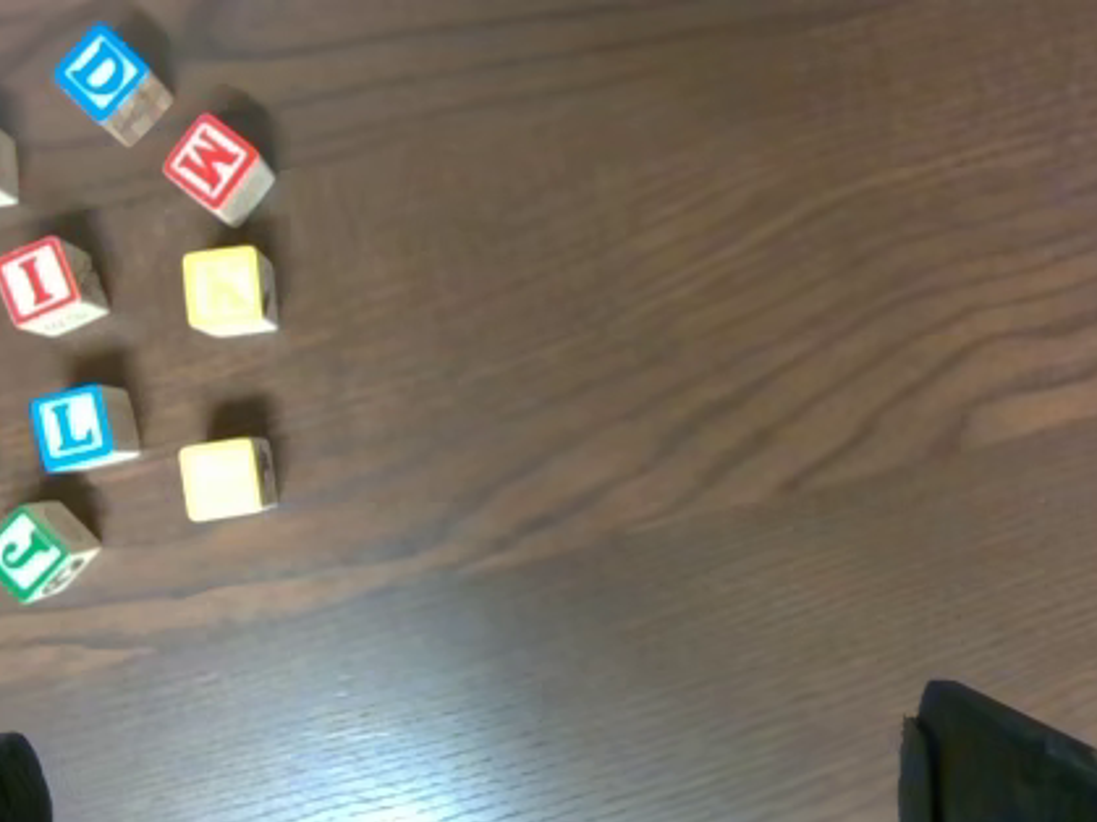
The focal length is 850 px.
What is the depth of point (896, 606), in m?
0.367
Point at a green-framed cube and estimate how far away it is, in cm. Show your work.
Position in the image: (43, 548)
Endpoints: (5, 585), (73, 516)
Size in the image = √((73 − 5)² + (585 − 516)²) = 97 px
Real size ≈ 3.8 cm
Distance = focal length × real size ÷ size in the image = 850 × 3.8 ÷ 97 = 33.3 cm
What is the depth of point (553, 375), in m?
0.371
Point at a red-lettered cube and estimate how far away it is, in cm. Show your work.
Position in the image: (48, 278)
Endpoints: (6, 306), (92, 269)
Size in the image = √((92 − 6)² + (306 − 269)²) = 94 px
Real size ≈ 3.8 cm
Distance = focal length × real size ÷ size in the image = 850 × 3.8 ÷ 94 = 34.4 cm
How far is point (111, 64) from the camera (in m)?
0.346
